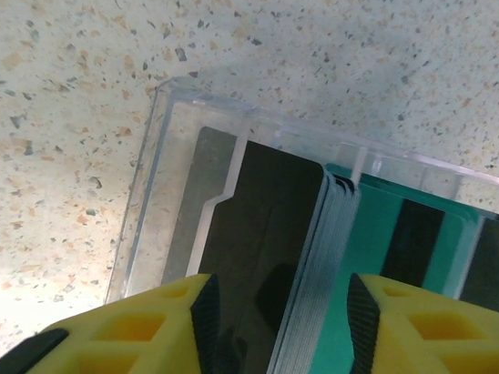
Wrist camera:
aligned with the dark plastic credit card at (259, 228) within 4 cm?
yes
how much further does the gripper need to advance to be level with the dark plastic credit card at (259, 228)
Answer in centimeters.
0.9 cm
